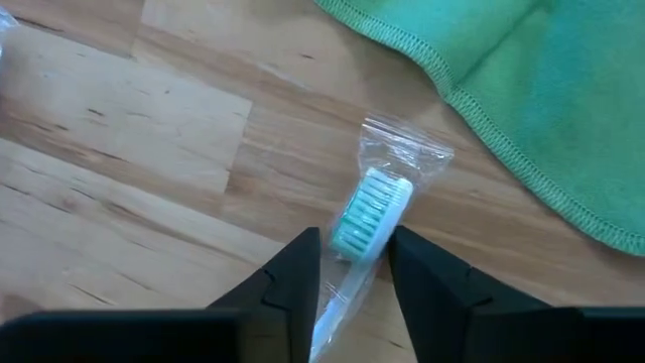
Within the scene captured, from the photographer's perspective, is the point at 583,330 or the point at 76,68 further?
the point at 76,68

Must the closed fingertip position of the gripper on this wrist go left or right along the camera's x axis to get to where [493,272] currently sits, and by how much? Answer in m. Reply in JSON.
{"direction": "right", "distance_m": 0.042}

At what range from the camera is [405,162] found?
10.6 centimetres

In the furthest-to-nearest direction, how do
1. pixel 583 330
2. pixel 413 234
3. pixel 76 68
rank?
pixel 76 68 > pixel 413 234 > pixel 583 330

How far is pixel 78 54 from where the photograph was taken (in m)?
0.119

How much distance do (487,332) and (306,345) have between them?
0.137ft

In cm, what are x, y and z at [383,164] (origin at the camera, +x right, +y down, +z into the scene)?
(1.8, -0.5, 10.7)

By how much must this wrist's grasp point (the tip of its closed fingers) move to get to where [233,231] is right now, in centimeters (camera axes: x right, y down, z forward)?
(-4.4, -0.1, 0.5)

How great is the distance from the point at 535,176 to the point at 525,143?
0.011 meters

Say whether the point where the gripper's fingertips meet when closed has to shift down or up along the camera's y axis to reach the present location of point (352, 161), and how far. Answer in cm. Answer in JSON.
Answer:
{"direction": "up", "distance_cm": 2.5}

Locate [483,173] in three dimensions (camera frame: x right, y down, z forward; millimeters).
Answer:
(49, -2, 103)

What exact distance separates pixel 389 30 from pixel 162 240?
10.5 centimetres

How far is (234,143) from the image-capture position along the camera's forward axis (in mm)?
113

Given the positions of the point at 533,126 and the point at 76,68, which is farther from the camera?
the point at 76,68

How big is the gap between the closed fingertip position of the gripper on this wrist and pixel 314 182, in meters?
0.024

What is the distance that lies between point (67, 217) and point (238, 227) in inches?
2.68

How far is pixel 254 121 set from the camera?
0.366ft

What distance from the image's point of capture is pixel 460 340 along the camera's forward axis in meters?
0.061

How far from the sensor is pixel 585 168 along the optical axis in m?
0.096

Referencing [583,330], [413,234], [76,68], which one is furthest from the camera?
[76,68]

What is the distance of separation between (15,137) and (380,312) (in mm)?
150

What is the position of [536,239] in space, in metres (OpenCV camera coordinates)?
(0.065, 0.018, 0.102)

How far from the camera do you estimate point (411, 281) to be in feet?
0.273

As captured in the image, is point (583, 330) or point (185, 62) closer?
point (583, 330)

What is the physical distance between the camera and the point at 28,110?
0.122 metres

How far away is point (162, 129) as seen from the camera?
0.116 metres

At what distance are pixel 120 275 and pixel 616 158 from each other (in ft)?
0.554
